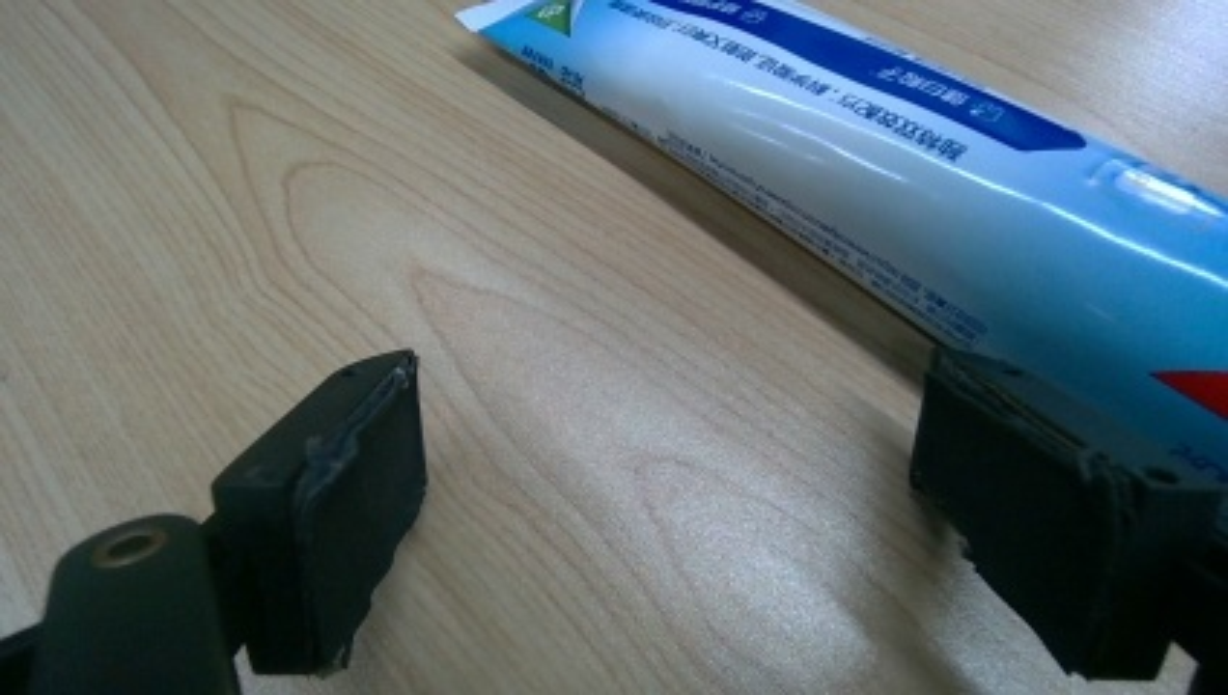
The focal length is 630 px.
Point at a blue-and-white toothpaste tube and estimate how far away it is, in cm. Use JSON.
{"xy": [1041, 247], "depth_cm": 8.9}
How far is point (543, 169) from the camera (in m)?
0.136
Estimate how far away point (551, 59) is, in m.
0.135
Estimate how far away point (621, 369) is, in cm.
11.3
